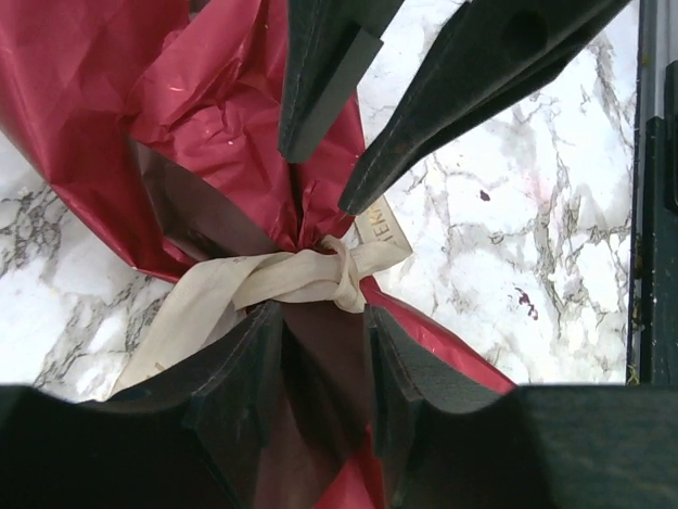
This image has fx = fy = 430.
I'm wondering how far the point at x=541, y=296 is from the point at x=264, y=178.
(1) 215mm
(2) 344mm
(1) 215mm
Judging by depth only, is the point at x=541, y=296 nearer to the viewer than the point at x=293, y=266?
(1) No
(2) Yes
(1) No
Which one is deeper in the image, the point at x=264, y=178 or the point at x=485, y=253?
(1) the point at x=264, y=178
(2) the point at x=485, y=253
(2) the point at x=485, y=253
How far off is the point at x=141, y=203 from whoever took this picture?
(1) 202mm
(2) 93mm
(1) 202mm
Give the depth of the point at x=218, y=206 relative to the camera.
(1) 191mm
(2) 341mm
(1) 191mm
